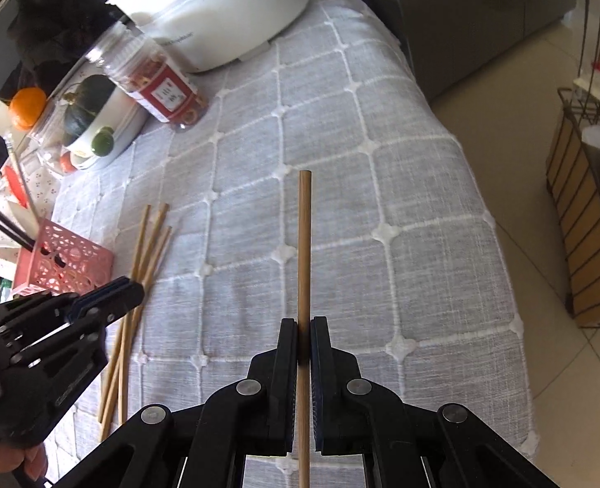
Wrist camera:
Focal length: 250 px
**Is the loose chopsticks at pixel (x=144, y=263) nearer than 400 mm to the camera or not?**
yep

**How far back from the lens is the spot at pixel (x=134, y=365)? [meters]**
0.232

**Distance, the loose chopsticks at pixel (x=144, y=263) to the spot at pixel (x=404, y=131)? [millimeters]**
260

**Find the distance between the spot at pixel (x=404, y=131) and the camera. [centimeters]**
20.6

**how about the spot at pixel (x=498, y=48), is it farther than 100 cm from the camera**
nope

